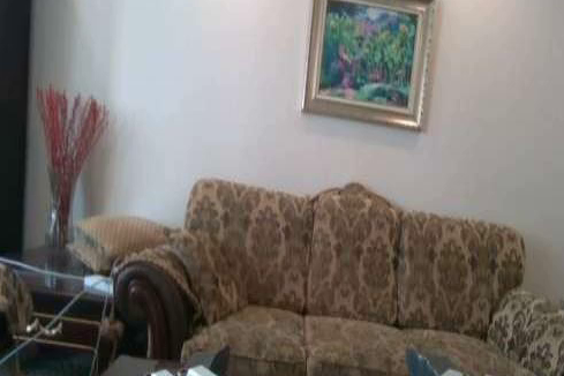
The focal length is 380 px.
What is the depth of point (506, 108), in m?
2.417
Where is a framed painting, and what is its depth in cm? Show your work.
Pixel: (369, 52)
Opposite edges: (309, 44), (430, 61)
Size in the image = sqrt((430 - 309)^2 + (61 - 44)^2) = 122 px
Actual size: about 77.5 cm
Distance from the camera = focal length * actual size / size in the image = 380 * 77.5 / 122 = 241.4 cm
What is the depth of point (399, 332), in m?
1.957
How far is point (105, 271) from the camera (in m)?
1.871
